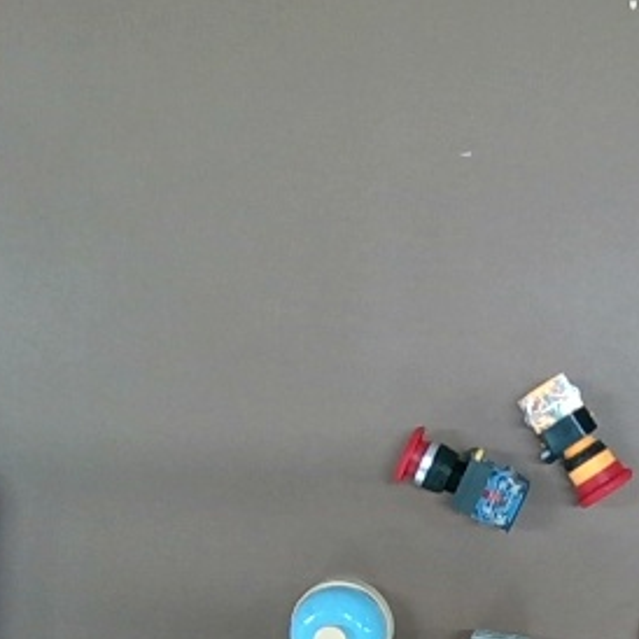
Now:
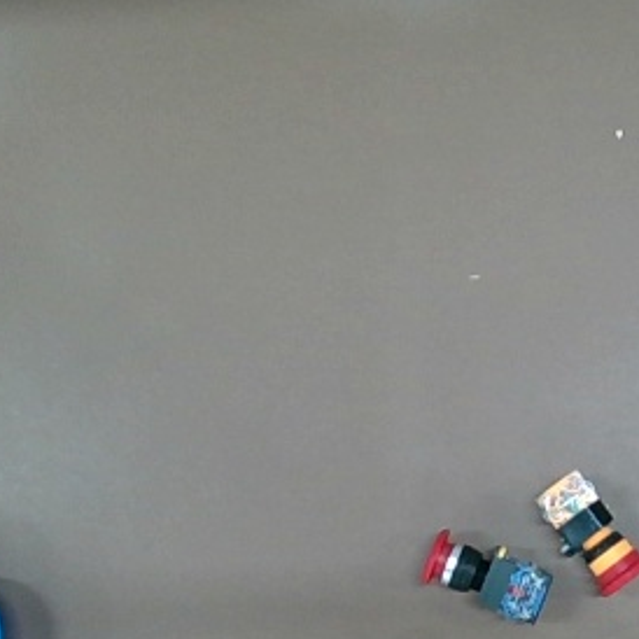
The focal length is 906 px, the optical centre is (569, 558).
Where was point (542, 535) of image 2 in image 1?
[522, 439]
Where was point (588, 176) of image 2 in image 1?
[596, 49]
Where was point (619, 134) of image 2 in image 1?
[633, 4]
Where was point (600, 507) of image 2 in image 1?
[584, 414]
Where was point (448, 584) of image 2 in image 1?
[422, 484]
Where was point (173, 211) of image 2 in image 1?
[135, 50]
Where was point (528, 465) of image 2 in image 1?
[511, 363]
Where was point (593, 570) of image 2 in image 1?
[573, 479]
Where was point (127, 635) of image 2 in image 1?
[79, 516]
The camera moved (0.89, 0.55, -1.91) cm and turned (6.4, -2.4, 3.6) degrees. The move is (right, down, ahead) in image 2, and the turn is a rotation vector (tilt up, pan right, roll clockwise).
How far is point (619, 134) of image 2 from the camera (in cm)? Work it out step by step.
Match in image 1: (633, 4)
Lens distortion: too large to triangulate
Depth ≈ 56.9 cm
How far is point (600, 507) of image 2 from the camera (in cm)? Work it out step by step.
Match in image 1: (584, 414)
Lens distortion: small
Corrected for the turn = (584, 414) rotated by (-6.4, 2.4, -3.6) degrees = (616, 514)
Shift in x = 616 − 600 = 16 px
Pixels from centre = 616 − 569 = 47 px
Depth = (focal length × move right − pixels from centre × move ahead) / shift = (906 × 0.89 − 47 × (-1.91)) / 16 = (806.34 − (-89.77)) / 16 = 896.11 / 16 = 56.0 cm
